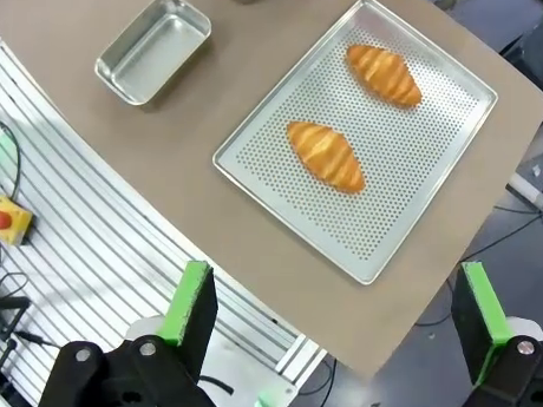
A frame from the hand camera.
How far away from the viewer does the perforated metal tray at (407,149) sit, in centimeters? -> 68.8 cm
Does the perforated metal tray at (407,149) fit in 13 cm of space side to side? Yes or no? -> No
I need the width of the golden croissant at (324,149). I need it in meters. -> 0.070 m
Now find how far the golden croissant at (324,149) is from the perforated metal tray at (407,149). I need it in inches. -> 5.9 in
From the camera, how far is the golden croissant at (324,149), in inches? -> 24.4 in
